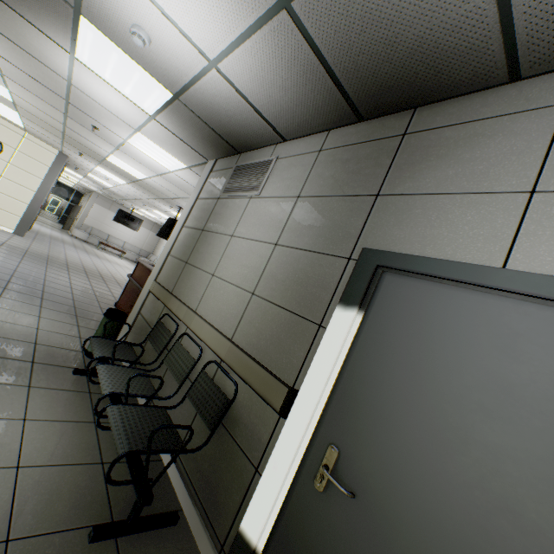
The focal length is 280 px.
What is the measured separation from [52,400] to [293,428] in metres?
2.29

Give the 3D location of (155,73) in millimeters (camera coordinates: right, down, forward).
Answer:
(-1286, -2156, 2930)

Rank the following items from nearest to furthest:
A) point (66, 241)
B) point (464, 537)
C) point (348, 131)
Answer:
1. point (464, 537)
2. point (348, 131)
3. point (66, 241)

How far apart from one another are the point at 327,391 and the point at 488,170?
1487mm

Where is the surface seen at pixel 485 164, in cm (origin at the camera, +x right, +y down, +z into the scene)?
(112, -61, 149)

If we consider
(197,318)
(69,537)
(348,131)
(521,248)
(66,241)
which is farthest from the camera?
(66,241)

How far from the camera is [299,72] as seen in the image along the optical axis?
2.11 meters

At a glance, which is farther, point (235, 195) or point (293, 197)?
point (235, 195)

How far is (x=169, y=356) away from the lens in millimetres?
2869

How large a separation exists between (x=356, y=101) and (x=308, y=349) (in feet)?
6.21

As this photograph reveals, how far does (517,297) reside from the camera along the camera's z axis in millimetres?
1177

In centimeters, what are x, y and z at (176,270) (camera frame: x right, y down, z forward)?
(-140, -9, 383)

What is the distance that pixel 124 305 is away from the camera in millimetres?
5984

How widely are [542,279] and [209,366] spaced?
7.55 ft

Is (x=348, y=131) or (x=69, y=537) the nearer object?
(x=69, y=537)

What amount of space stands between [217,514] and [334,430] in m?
1.06

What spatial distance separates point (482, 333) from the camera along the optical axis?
1.20 meters

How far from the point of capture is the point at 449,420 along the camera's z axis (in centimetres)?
117

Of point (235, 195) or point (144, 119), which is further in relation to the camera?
point (144, 119)

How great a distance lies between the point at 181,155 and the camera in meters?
4.89

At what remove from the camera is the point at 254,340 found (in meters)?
2.20

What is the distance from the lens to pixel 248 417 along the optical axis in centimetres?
194

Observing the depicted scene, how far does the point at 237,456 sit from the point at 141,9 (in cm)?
346
